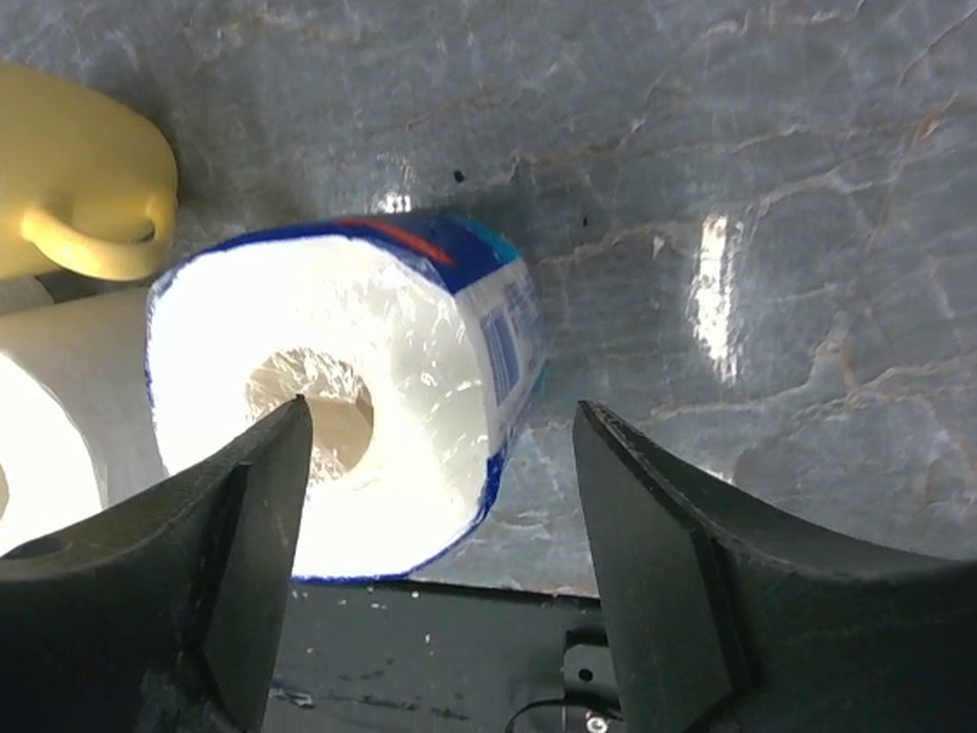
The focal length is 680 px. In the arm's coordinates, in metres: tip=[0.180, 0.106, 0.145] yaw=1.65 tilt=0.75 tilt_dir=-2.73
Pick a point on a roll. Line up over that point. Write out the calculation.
Roll: pixel (402, 318)
Going straight down, the gripper lands at: (470, 386)
Gap right in the image ≈ -0.018 m
Gap up in the image ≈ 0.016 m
Image right, in the arm's axes = (cos(yaw), sin(yaw)) = (cos(1.65), sin(1.65)) = (-0.079, 0.997)
Image up, in the arm's axes = (-sin(yaw), cos(yaw)) = (-0.997, -0.079)
Move = gap right × image right + gap up × image up = -0.018 × (-0.079, 0.997) + 0.016 × (-0.997, -0.079) = (-0.015, -0.019) m
Goal = tip + move = (0.180, 0.106) + (-0.015, -0.019) = (0.165, 0.087) m
Length of the move = √((-0.015)² + (-0.019)²) = 0.024 m
Lined up before moving (within 0.02 m)? 0.024 ≥ 0.02, so no
